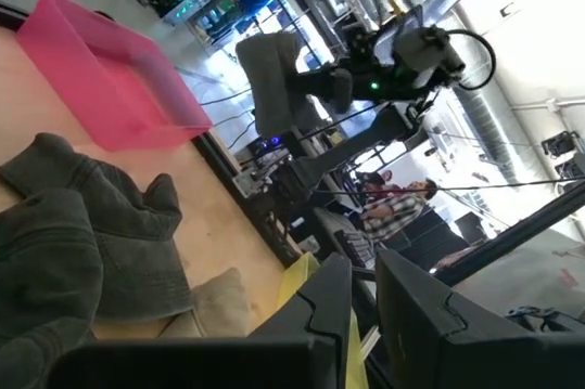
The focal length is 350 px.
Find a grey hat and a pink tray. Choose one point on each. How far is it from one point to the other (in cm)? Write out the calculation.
Grey hat: at (135, 216), depth ≈ 32.8 cm
Pink tray: at (89, 63), depth ≈ 41.0 cm
Offset across the image ≈ 20.3 cm
Depth offset = 41.0 − 32.8 = 8.2 cm
Total distance = √(offset across the image² + depth offset²) = √(20.3² + 8.2²) = 21.9 cm
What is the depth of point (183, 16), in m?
4.556
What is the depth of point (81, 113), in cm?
42.4
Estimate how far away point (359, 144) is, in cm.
75.6
